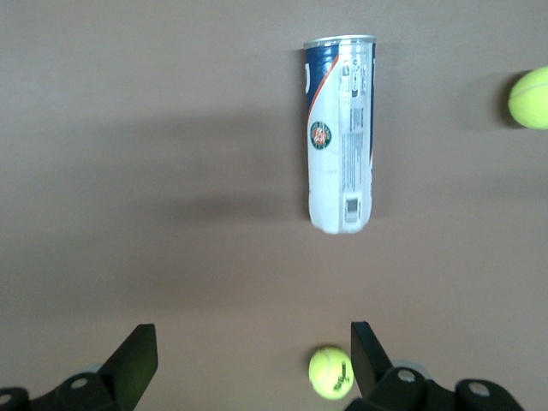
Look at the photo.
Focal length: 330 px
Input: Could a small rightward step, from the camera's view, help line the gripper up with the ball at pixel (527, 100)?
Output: yes
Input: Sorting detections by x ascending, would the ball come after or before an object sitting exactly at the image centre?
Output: after
